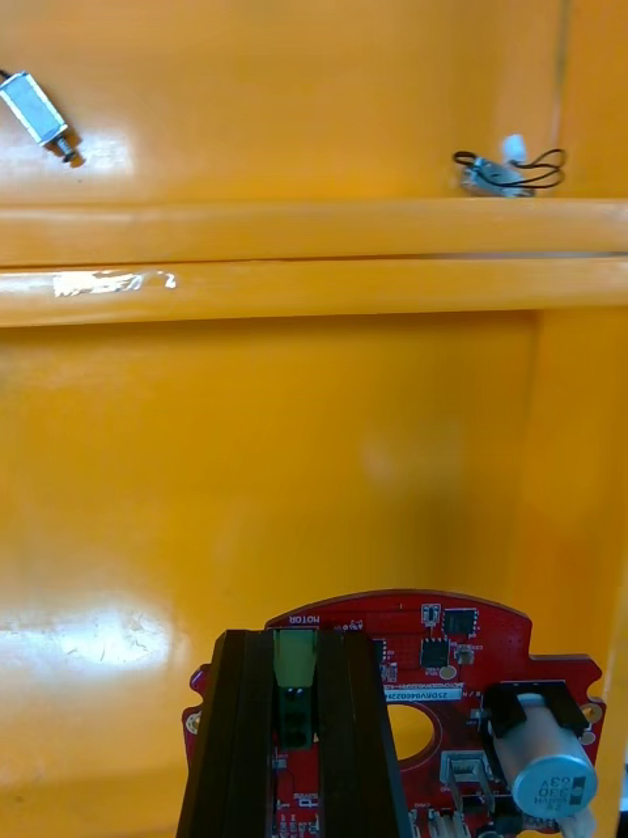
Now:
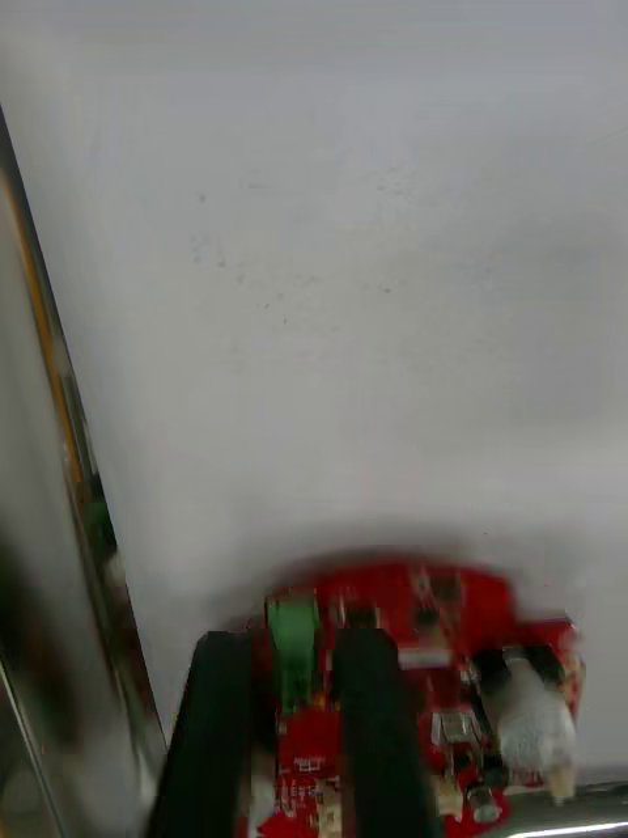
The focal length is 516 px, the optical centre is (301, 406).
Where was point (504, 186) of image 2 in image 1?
out of view
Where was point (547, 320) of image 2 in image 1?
out of view
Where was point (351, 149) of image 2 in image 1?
out of view
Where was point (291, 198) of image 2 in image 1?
out of view
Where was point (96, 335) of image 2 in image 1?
out of view
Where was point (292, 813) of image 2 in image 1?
out of view
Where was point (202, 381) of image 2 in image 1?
out of view
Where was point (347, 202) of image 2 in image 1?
out of view
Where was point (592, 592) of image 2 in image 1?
out of view
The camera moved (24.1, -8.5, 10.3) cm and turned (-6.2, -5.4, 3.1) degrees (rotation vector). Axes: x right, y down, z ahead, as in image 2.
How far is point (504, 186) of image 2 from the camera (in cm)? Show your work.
Same point in image 1: out of view, so can't triangulate
Depth by eye: about 8.9 cm
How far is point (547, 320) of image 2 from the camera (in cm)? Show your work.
Same point in image 1: out of view, so can't triangulate
Depth by eye: about 9.8 cm
